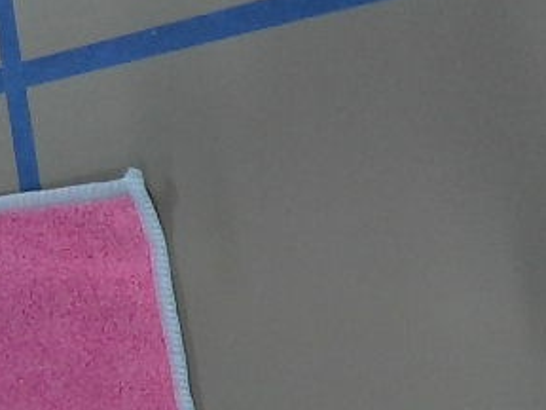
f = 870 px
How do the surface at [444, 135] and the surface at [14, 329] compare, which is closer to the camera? The surface at [444, 135]
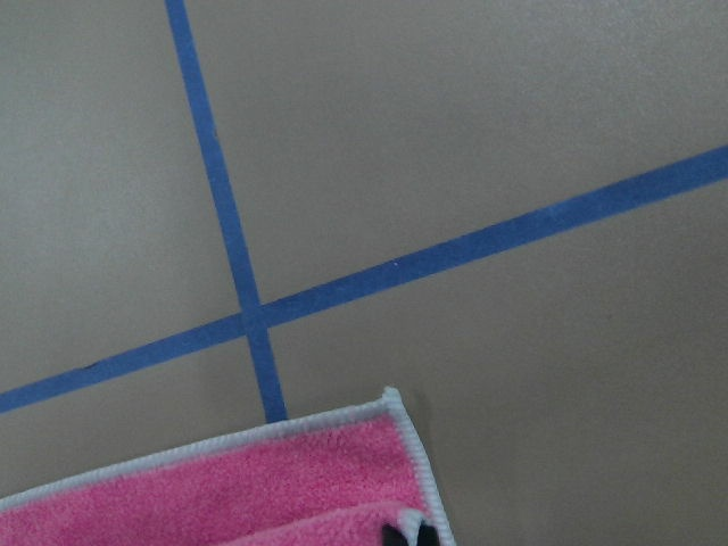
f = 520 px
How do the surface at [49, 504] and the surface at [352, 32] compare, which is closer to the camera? The surface at [352, 32]
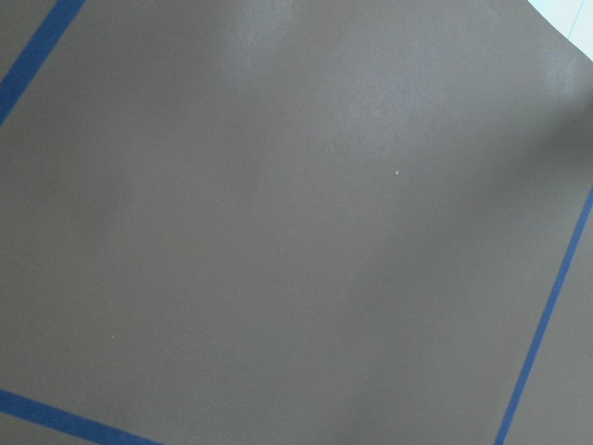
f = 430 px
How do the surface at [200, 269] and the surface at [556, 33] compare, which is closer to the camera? The surface at [200, 269]
